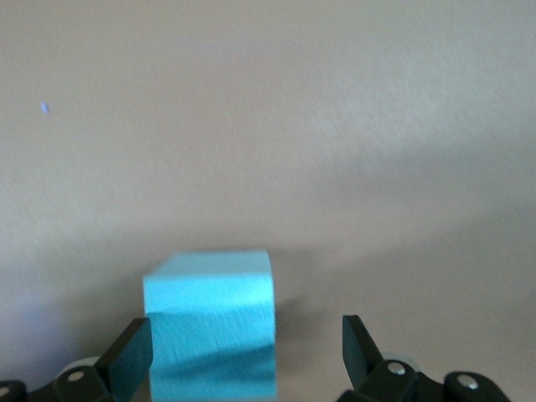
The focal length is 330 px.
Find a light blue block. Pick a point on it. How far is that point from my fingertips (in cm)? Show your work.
Where the fingertips would meet: pixel (248, 320), depth ≈ 16.4 cm
Light blue block: pixel (211, 309), depth ≈ 14.7 cm
Forward = object depth − fingertip depth = 14.7 − 16.4 = -1.7 cm
Right of the fingertips ≈ -1.6 cm
Down from the fingertips ≈ -1.1 cm
Distance = √(forward² + right² + down²) = √((-1.7)² + (-1.6)² + (-1.1)²) = 2.6 cm
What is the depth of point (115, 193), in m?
0.206
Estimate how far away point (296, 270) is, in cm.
21.1
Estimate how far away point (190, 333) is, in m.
0.147
